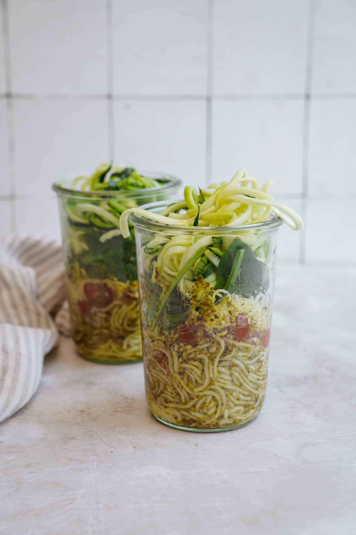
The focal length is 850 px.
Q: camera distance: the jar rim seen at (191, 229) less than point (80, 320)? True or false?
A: True
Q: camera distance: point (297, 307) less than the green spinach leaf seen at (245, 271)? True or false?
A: False
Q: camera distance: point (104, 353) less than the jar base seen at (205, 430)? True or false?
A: False
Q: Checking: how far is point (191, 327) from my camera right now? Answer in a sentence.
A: From the viewpoint of this photo, point (191, 327) is 59.9 centimetres away.
